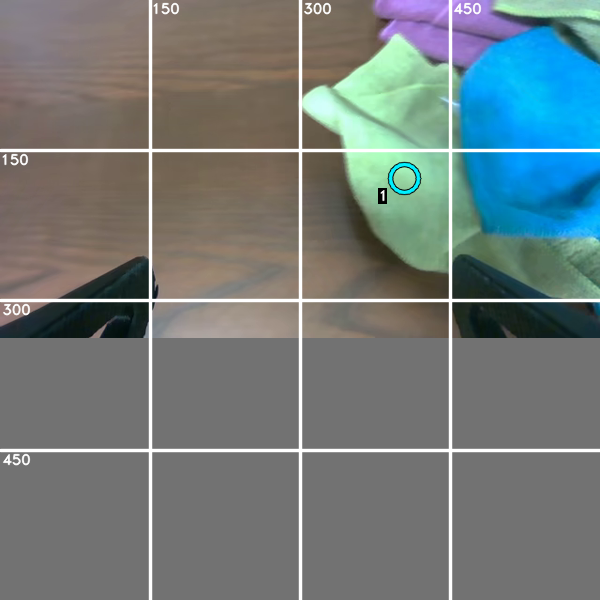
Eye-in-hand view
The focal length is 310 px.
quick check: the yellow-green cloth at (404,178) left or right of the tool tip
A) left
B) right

B

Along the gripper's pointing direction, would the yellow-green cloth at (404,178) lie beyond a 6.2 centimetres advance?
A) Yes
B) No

A

